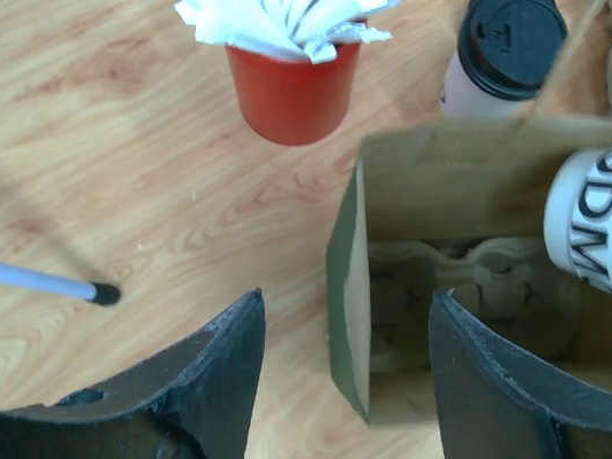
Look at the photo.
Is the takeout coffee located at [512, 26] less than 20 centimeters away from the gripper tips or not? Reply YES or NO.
NO.
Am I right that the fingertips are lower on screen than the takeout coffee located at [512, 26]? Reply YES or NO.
YES.
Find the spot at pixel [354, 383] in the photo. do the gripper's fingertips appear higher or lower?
Higher.
